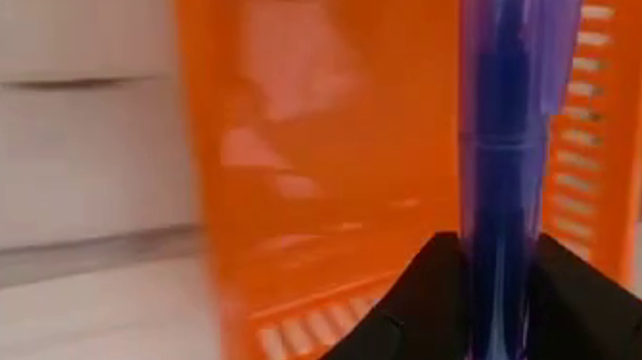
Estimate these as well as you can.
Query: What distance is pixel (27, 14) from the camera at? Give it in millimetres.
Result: 142 mm
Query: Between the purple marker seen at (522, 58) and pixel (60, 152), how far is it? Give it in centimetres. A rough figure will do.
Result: 12 cm
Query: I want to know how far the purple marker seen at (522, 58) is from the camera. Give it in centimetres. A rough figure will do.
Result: 7 cm
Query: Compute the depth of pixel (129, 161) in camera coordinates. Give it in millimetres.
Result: 160 mm
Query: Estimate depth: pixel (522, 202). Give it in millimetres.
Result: 80 mm
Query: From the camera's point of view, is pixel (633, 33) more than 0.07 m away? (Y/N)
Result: Y
